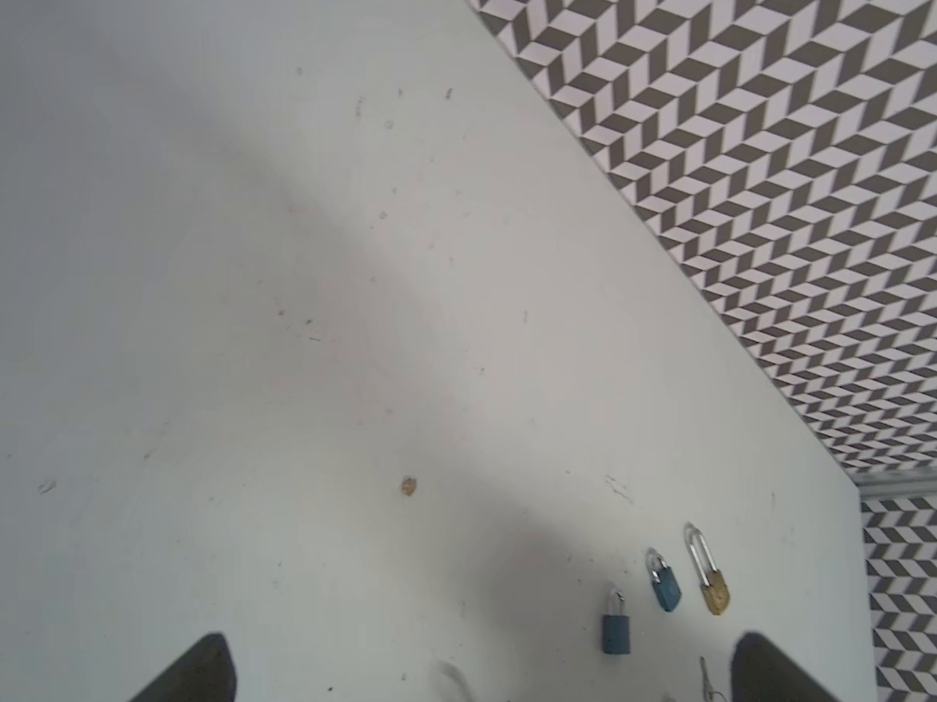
Q: What's the left-right separation from the fingertips to the lighter blue padlock seen at (665,584)? I need it in cm. Digits only. Count left as positive.
A: -15.8
Q: Please report the left/right offset of the small dark blue padlock seen at (616,628) from the gripper. I need it in cm. Digits only. Use signs: + is left.
A: -10.4
Q: how far forward must the claw go to be level with the lighter blue padlock seen at (665,584)
I need it in cm. Digits only.
A: 24.3
Q: How far to go forward till I'm level with the small dark blue padlock seen at (616,628)? I need it in cm. Digits only.
A: 19.5
